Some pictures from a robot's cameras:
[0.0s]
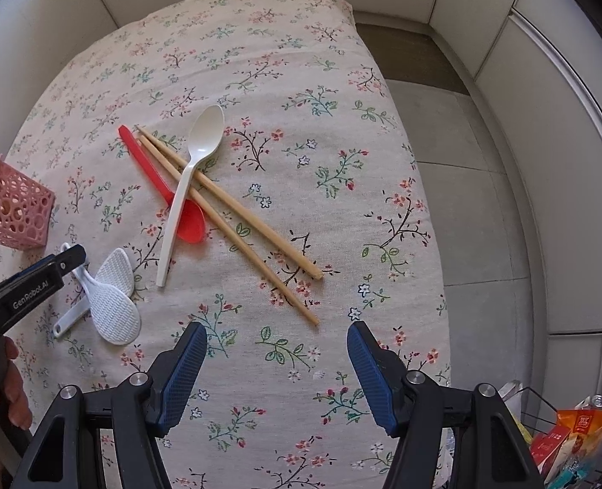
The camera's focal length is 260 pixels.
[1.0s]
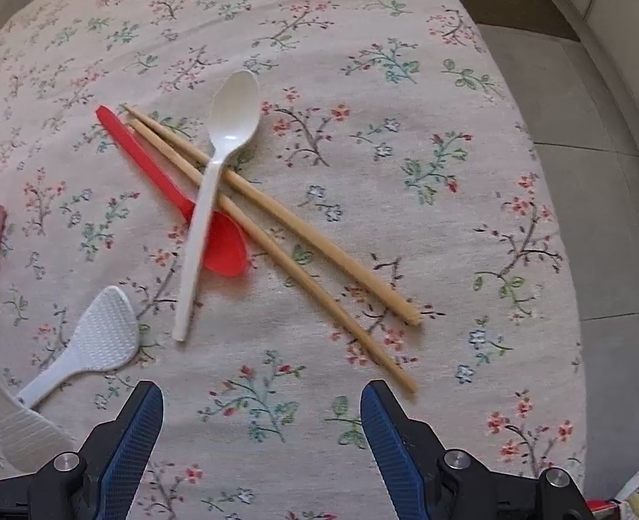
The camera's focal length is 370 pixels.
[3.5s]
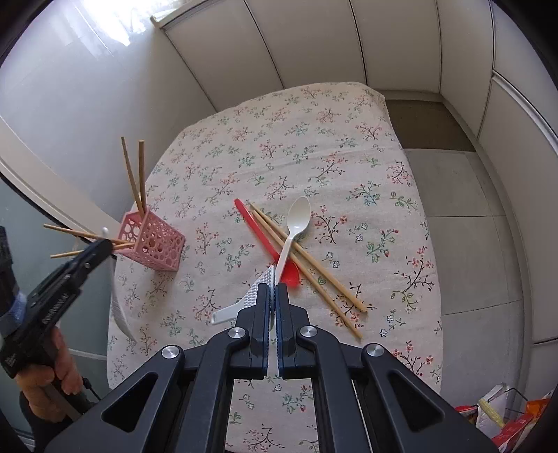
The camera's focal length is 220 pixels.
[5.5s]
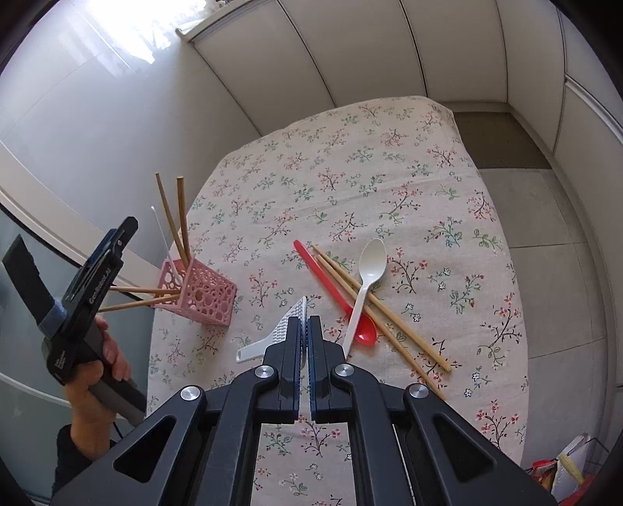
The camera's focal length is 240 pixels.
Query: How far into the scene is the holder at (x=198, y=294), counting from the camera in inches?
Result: 11.7
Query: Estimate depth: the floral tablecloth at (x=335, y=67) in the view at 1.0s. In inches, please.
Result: 8.5
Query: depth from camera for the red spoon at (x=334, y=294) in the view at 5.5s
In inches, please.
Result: 11.2
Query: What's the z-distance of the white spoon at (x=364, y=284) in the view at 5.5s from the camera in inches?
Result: 10.6
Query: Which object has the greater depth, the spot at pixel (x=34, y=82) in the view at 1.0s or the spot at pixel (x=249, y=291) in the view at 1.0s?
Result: spot at pixel (x=34, y=82) in the view at 1.0s
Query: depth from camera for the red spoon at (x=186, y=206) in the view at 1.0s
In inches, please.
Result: 7.5
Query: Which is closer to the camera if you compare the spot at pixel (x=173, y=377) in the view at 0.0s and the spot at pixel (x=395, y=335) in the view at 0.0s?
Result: spot at pixel (x=173, y=377) in the view at 0.0s
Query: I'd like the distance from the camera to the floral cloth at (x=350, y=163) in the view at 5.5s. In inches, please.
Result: 15.4
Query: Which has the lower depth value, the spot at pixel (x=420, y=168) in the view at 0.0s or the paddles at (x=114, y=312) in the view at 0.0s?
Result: paddles at (x=114, y=312) in the view at 0.0s
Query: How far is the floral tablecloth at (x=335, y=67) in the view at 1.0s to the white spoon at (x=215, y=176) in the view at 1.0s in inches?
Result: 4.2
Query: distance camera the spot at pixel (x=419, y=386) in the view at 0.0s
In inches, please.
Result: 2.7
